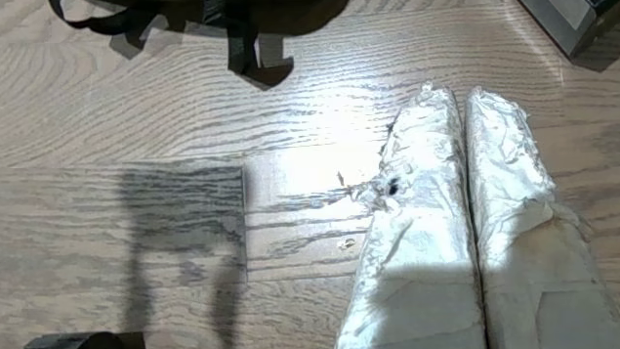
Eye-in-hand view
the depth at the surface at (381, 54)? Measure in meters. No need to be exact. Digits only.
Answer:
0.63
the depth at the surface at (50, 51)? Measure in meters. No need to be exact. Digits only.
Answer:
0.71
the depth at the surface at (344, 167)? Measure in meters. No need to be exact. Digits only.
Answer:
0.63
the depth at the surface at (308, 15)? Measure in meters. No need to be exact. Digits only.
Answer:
0.66
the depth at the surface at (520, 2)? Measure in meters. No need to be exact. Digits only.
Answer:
0.61
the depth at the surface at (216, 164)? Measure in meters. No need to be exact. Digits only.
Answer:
0.66
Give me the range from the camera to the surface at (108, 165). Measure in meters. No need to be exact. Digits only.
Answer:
0.69
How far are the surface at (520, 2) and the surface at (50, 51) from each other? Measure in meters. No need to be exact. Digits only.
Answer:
0.50
